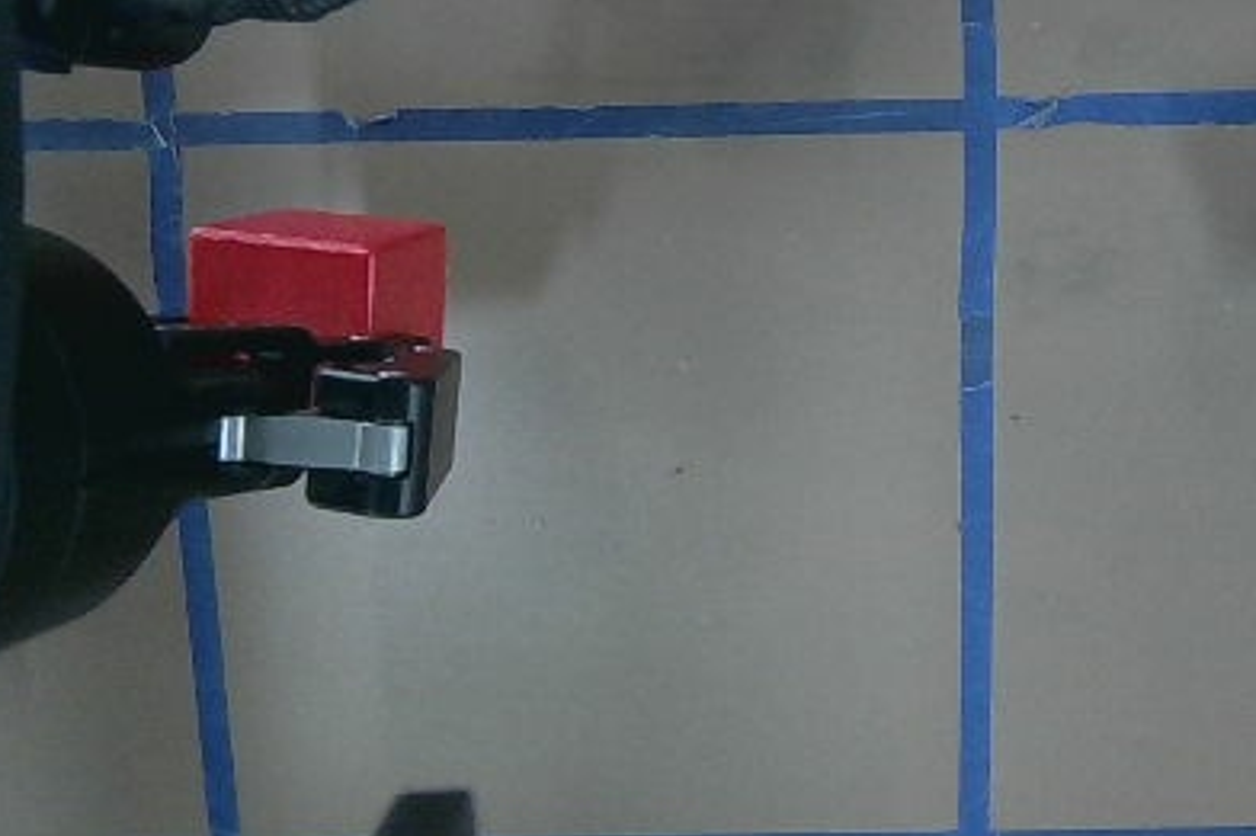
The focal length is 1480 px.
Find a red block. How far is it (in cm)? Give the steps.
Position in the image: (338, 277)
Edges: (192, 271), (442, 278)
Size in pixels = √((442 − 192)² + (278 − 271)²) = 250 px
Physical size ≈ 6.1 cm
Depth = focal length × physical size ÷ size in pixels = 1480 × 6.1 ÷ 250 = 36.1 cm
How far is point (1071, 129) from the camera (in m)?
0.444
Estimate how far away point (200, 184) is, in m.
0.447
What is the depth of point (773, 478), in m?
0.463
